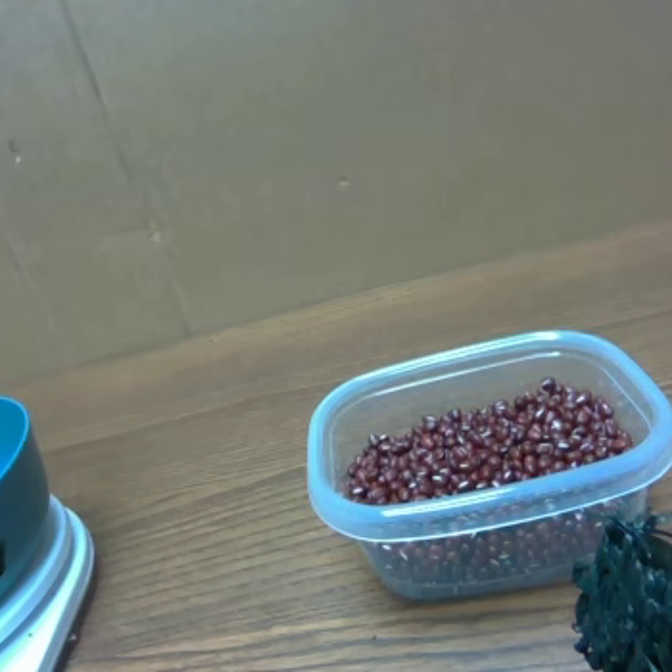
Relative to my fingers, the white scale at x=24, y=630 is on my left.
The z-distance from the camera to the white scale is 31.6 centimeters.
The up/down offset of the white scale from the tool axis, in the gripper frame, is 20.4 centimeters down.
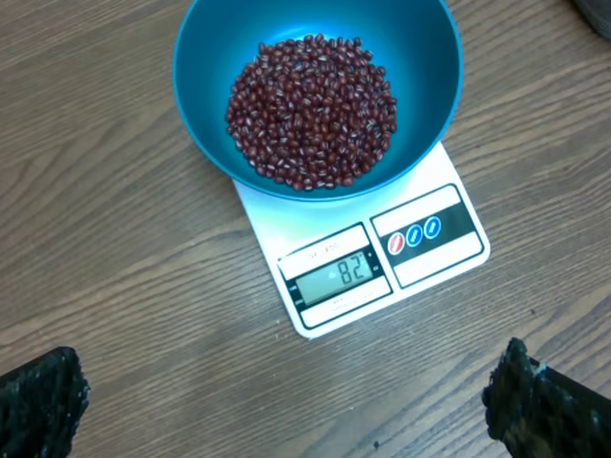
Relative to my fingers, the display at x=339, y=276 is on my right.
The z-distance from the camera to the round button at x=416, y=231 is 31.1 centimeters.
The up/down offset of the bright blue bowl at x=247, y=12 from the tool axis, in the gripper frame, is 7.0 centimeters up.
